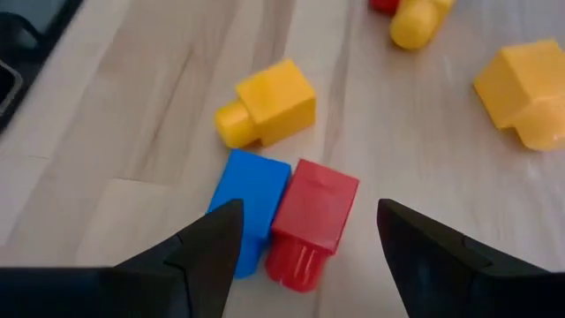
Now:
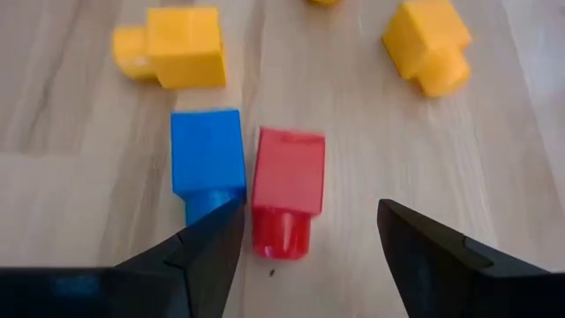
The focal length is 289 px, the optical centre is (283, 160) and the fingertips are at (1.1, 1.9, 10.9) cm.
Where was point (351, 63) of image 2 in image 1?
[438, 109]
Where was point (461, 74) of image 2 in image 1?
out of view
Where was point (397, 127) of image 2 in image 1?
[488, 181]
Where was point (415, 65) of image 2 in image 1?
[513, 116]
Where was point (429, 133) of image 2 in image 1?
[528, 189]
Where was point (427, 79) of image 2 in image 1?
[528, 131]
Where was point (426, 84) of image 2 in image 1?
[526, 137]
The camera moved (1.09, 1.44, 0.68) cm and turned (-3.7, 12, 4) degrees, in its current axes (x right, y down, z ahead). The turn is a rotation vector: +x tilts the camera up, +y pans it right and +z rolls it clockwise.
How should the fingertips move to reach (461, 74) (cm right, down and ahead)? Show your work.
Match in image 1: out of view, so can't triangulate
Depth ≈ 16.7 cm
Right of the camera = (x - centre x) × depth / focal length = (461 - 283) × 16.7 / 289 = 10.3 cm
Down from the camera = (y - centre y) × depth / focal length = (74 - 160) × 16.7 / 289 = -5.0 cm
From the fingertips = (right, down, depth) - fingertips = (10.3, -5.0, 16.7) - (1.1, 1.9, 10.9) = (9.2, -6.9, 5.8) cm
Between the fingers? no
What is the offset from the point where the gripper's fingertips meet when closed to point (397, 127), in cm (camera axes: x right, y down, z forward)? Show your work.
Match in image 1: (488, 181)
Lens distortion: small
Without the rotation = (488, 181) rotated by (3.7, -12, -4) degrees = (408, 150)
Disparity in y = 150 - 127 = 23 px
Pixels from centre = 150 - 160 = -10 px
Depth = (focal length × move down - pixels from centre × move ahead) / disparity = (289 × 1.44 - (-10) × 0.68) / 23 = (416.16 - (-6.8)) / 23 = 422.96 / 23 = 18.4 cm
Right of the camera = (x - centre x) × depth / focal length = (397 - 283) × 18.4 / 289 = 7.3 cm
Down from the camera = (y - centre y) × depth / focal length = (127 - 160) × 18.4 / 289 = -2.1 cm
From the fingertips = (right, down, depth) - fingertips = (7.3, -2.1, 18.4) - (1.1, 1.9, 10.9) = (6.2, -4.0, 7.5) cm
Between the fingers? no
